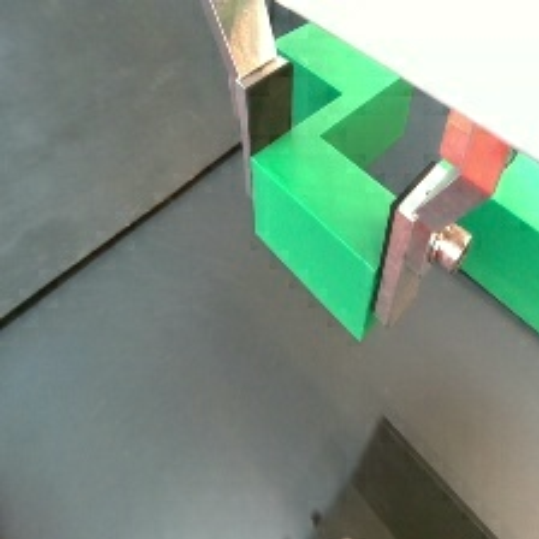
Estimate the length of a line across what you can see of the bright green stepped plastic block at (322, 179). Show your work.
Real size: about 5.4 cm
Edges: (254, 167), (389, 191)
Apparent size = sqrt((389 - 254)^2 + (191 - 167)^2) = 137 px
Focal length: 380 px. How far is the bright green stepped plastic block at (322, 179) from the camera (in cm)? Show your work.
Distance = focal length * real size / apparent size = 380 * 5.4 / 137 = 15.0 cm
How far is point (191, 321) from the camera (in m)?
0.314
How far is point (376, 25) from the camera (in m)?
0.076
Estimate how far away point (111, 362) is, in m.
0.298
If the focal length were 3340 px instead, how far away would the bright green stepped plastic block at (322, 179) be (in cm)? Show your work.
Distance = focal length * real size / apparent size = 3340 * 5.4 / 137 = 131.6 cm
